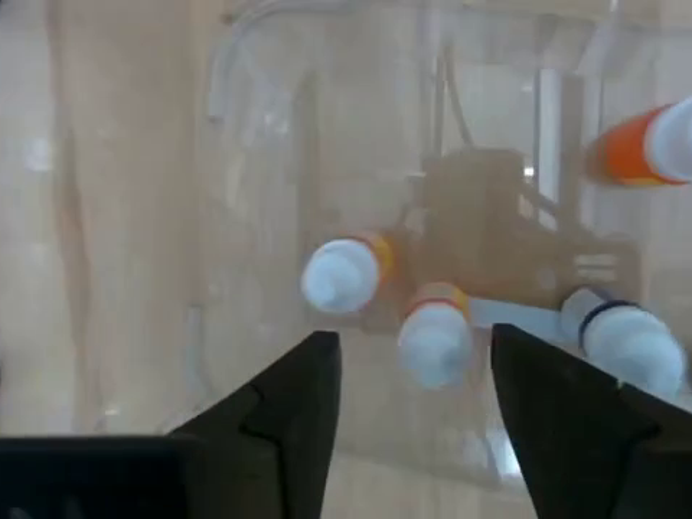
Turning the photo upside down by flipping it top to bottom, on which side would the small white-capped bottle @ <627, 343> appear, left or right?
right
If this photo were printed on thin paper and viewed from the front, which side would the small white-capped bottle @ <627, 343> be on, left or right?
right
